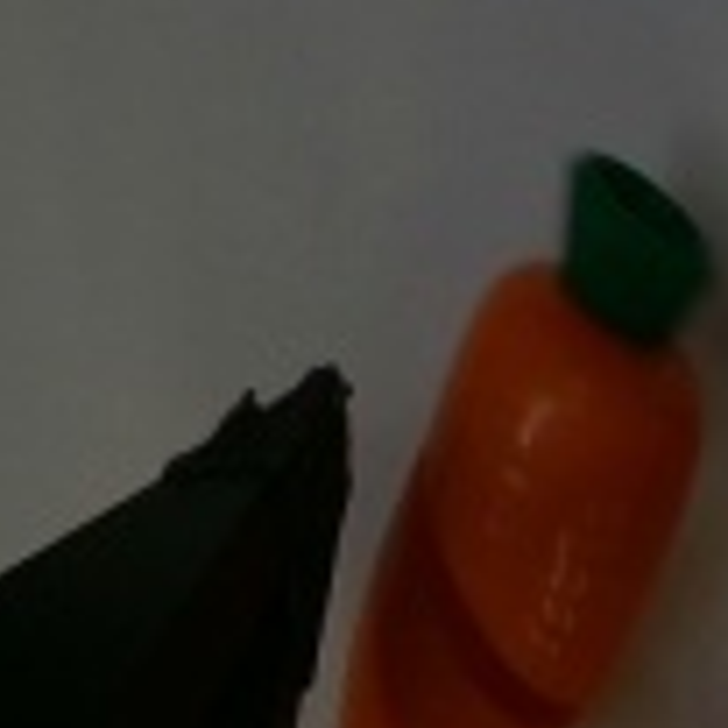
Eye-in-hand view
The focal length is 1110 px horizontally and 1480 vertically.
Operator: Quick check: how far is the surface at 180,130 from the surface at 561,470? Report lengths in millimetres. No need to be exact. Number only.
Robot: 84
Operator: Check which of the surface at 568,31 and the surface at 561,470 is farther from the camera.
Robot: surface at 568,31
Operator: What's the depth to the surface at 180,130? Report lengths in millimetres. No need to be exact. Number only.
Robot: 188
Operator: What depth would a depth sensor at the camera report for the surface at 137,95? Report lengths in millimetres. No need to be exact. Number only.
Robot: 191
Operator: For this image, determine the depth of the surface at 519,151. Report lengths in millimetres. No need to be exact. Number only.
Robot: 165
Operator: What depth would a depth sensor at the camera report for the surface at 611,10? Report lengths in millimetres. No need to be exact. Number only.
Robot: 157
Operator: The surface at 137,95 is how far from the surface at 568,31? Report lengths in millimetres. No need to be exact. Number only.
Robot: 74
